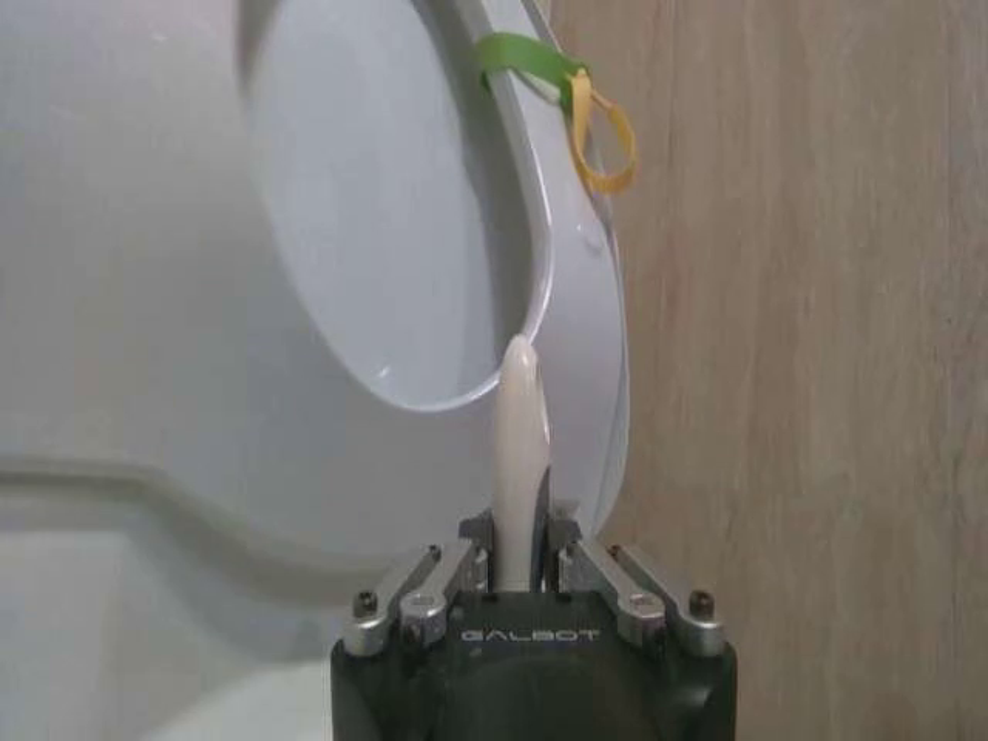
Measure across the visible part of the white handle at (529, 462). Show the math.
Actual size ≈ 2.1 cm
Opposite edges: (495, 462), (550, 463)
Apparent size = √((550 - 495)² + (463 - 462)²) = 55 px
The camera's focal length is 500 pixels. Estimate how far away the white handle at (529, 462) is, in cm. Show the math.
Distance = focal length × actual size / apparent size = 500 × 2.1 / 55 = 19.1 cm
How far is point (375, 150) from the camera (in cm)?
33.2
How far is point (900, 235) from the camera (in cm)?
51.8
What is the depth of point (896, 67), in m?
0.551
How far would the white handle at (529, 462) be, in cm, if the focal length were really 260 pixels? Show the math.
Distance = focal length × actual size / apparent size = 260 × 2.1 / 55 = 9.9 cm
